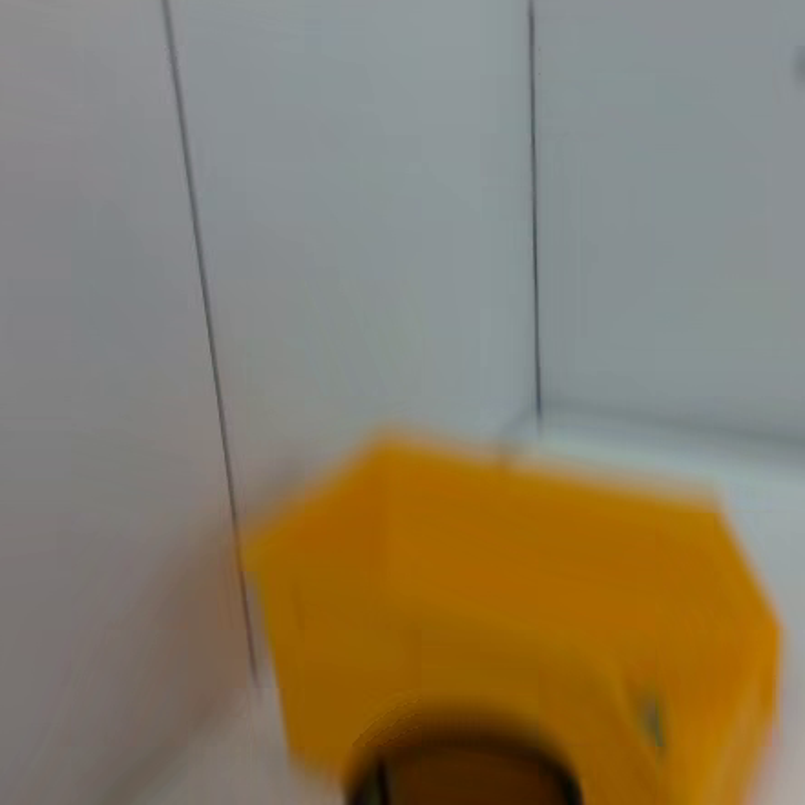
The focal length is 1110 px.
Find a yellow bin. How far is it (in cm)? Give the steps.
Pixel: (616, 623)
Endpoints: (264, 610), (778, 635)
Apparent size = √((778 - 264)² + (635 - 610)²) = 515 px
True size ≈ 25.1 cm
Distance = focal length × true size / apparent size = 1110 × 25.1 / 515 = 54.1 cm
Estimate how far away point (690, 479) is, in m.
0.884
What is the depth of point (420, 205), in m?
0.744
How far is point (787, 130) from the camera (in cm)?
77.5
